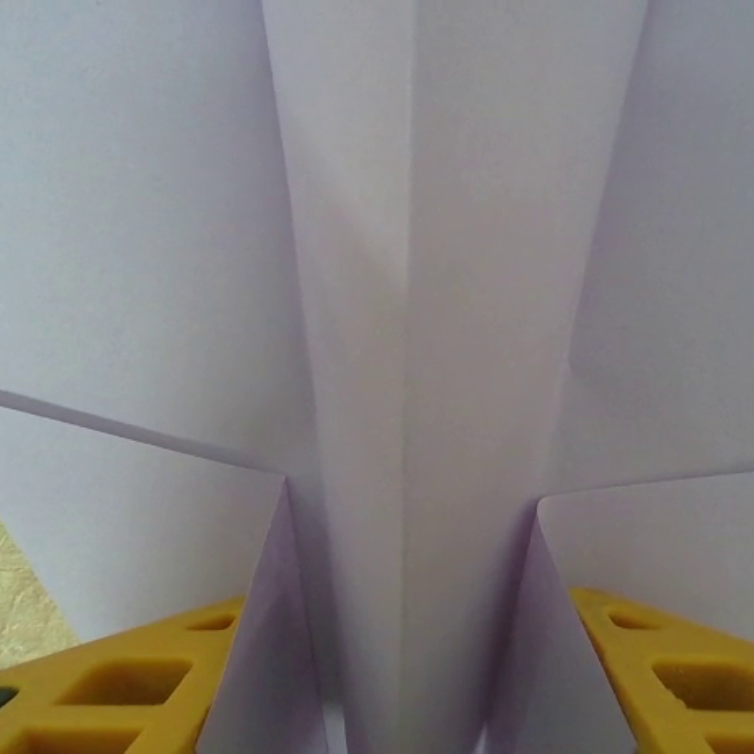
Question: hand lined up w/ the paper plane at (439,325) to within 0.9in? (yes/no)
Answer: no

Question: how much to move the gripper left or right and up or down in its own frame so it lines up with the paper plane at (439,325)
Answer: 0.1in right, then 1.7in up

